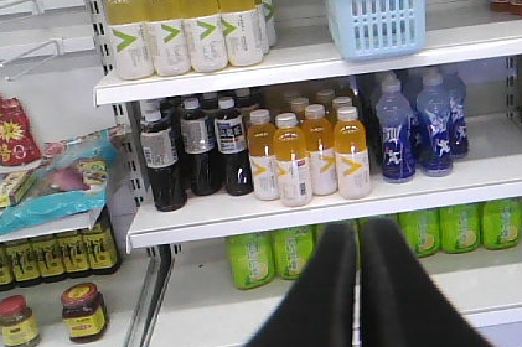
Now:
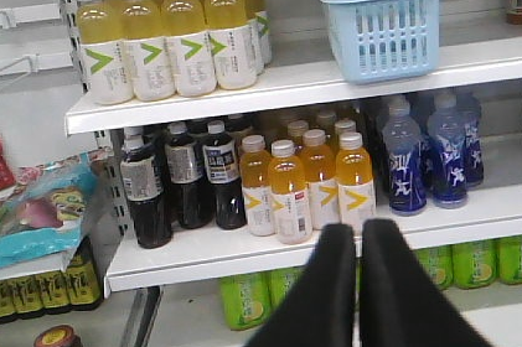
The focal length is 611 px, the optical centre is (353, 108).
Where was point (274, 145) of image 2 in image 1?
[278, 117]
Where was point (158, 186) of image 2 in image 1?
[174, 155]
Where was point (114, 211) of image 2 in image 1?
[131, 183]
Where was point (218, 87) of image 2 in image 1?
[229, 64]
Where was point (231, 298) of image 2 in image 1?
[238, 260]
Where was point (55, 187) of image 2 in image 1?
[80, 157]
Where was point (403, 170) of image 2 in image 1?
[394, 141]
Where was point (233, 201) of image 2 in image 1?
[241, 171]
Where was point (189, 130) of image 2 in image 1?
[201, 106]
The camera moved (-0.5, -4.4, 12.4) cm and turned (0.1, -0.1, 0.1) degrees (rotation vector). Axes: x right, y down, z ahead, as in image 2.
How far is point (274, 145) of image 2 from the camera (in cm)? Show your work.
In image 1: (278, 117)
Lens distortion: small
Corrected for the turn = (278, 117) rotated by (-0.1, 0.1, -0.1) degrees = (279, 118)
Shift in y = 118 - 145 = -27 px
Pixels from centre = 118 - 108 = 10 px
Depth = (focal length · move down - pixels from centre · move ahead) / shift = (611 · (-4.4) - 10 · 12.4) / (-27) = (-2688.4 - 124) / (-27) = -2812.4 / (-27) = 104.2 cm
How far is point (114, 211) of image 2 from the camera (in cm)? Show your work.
In image 1: (131, 183)
Lens distortion: small
Corrected for the turn = (131, 183) rotated by (-0.1, 0.1, -0.1) degrees = (132, 184)
Shift in y = 184 - 211 = -27 px
Pixels from centre = 184 - 108 = 76 px
Depth = (focal length · move down - pixels from centre · move ahead) / shift = (611 · (-4.4) - 76 · 12.4) / (-27) = (-2688.4 - 942.4) / (-27) = -3630.8 / (-27) = 134.5 cm
